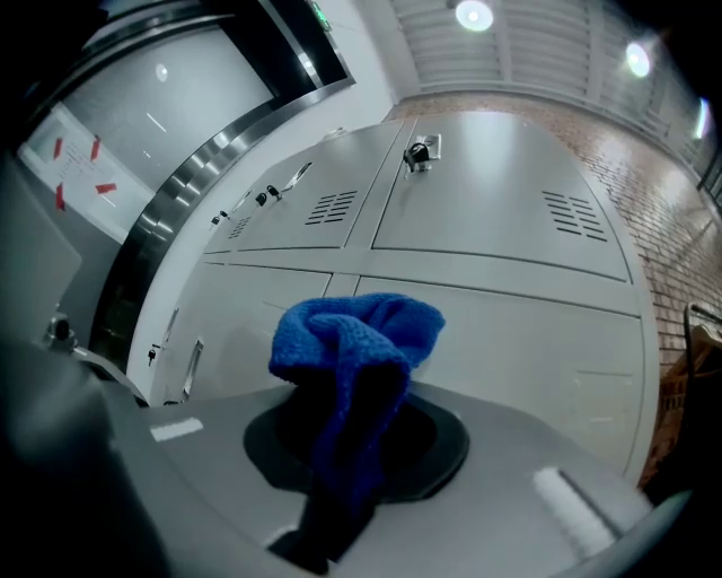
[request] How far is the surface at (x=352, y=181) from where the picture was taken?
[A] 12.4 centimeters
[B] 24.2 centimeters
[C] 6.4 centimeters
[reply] B
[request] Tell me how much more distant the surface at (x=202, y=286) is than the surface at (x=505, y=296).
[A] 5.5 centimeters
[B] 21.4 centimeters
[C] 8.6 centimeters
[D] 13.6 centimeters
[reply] B
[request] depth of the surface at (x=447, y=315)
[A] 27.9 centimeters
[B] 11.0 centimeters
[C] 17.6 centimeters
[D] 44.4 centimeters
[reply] B
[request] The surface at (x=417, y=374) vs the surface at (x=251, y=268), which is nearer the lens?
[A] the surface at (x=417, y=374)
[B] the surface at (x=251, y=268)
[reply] A
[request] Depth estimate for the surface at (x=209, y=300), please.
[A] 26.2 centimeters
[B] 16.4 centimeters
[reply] A
